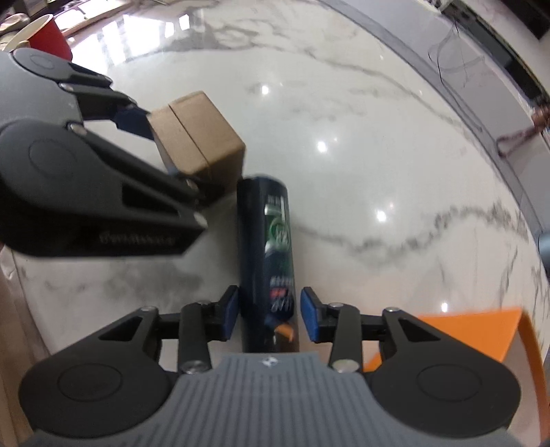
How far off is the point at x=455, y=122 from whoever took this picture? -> 28.6 cm
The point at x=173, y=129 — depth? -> 13.2 cm
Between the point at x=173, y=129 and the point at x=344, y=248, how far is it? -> 15.0 cm
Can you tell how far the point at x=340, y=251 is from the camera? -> 19.7 cm
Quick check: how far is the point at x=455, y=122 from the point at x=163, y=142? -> 38.7 cm
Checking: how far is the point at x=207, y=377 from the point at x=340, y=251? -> 16.3 cm
